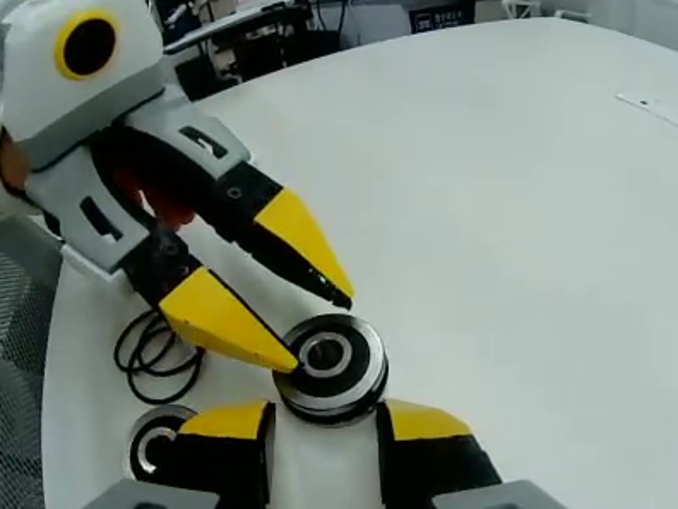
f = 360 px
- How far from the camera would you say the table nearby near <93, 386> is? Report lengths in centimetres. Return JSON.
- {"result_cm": 14.8}
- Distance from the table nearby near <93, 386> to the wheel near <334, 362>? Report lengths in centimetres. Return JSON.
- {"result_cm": 13.1}
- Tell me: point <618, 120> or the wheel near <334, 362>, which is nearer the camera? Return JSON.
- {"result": "wheel near <334, 362>"}
